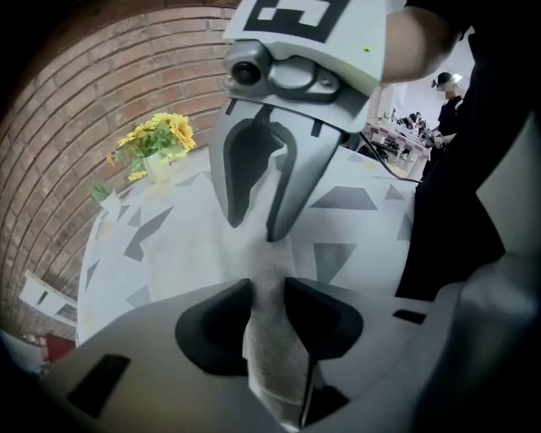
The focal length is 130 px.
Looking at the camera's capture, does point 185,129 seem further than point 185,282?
Yes

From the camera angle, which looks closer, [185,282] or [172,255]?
[185,282]

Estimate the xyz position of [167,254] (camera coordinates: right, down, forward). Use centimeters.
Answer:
(-13.8, 5.2, 14.5)

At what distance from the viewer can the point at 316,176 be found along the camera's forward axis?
7.9 cm

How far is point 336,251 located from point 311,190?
94 mm

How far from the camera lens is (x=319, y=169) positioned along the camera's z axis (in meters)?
0.08

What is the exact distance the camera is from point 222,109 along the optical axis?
3.33 inches

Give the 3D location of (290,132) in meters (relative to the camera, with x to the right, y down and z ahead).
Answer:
(0.015, -0.056, 0.074)

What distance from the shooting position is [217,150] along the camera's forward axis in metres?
0.10

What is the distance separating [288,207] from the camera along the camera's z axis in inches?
3.58

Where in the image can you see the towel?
[272, 339]

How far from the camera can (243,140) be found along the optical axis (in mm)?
97

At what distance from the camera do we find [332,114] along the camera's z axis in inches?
2.34

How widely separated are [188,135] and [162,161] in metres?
0.11

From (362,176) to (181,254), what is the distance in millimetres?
362

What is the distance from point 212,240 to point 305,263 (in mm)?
118

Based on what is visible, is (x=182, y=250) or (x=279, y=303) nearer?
(x=279, y=303)

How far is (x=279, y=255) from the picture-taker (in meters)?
0.13
